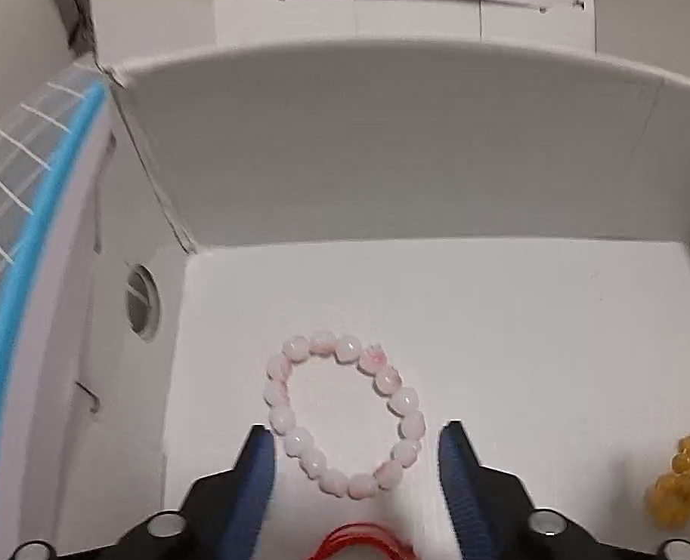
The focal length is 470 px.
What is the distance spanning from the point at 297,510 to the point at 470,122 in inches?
7.17

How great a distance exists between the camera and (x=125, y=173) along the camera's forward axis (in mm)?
175

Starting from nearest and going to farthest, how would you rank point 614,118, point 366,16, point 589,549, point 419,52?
1. point 589,549
2. point 419,52
3. point 614,118
4. point 366,16

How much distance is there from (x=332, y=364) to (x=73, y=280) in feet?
0.404

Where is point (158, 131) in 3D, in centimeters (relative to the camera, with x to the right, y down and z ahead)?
(-8.0, -6.5, 18.2)

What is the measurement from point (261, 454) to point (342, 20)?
0.360 metres

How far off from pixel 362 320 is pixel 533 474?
111mm

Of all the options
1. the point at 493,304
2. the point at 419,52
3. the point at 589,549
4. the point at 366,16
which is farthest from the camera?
the point at 366,16

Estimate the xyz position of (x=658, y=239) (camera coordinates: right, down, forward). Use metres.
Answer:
(0.204, -0.032, 0.254)

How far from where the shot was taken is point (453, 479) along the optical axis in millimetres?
100

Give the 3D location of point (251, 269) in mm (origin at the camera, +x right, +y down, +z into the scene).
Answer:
(-50, -6, 246)

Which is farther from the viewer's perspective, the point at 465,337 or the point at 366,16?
the point at 366,16

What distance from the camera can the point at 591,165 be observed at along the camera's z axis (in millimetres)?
208

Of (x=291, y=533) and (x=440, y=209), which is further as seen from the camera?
(x=440, y=209)

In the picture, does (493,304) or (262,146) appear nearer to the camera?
(262,146)

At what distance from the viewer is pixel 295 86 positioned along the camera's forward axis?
0.173 metres

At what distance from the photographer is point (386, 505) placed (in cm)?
17.8

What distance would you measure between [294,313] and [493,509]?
0.163m

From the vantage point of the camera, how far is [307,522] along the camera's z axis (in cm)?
17.5

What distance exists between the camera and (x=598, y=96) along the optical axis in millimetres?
173

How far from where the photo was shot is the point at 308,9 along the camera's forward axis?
0.346m

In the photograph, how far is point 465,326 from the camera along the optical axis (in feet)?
0.738

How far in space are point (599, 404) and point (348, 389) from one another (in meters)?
0.126
